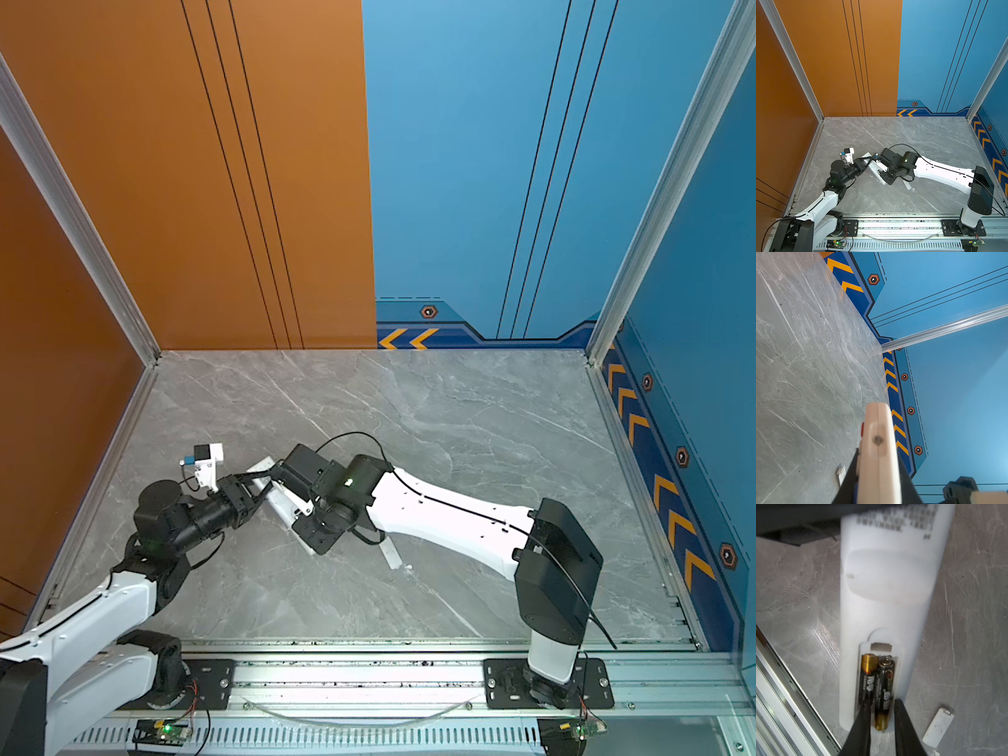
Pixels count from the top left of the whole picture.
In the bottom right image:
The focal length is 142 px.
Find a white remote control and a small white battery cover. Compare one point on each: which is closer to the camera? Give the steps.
White remote control: pixel (890, 580), depth ~ 6.7 cm
Small white battery cover: pixel (938, 726), depth ~ 21.5 cm
Comparison: 6.7 < 21.5
Answer: white remote control
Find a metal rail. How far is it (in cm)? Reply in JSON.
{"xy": [760, 643], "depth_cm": 23.5}
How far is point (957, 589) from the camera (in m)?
0.22
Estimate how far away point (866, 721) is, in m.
0.07
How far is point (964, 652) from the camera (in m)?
0.22
